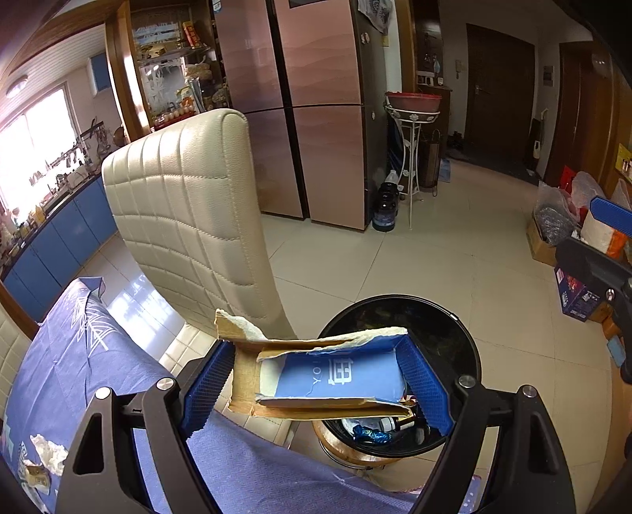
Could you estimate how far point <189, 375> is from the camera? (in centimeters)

Around 7.5 centimeters

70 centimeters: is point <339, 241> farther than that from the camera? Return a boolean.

True

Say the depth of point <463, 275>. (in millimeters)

Around 1190 millimeters

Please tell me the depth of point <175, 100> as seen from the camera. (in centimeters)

Around 132.0 centimeters

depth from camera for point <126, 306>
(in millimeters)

Around 1363 millimeters

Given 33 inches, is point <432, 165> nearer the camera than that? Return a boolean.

False

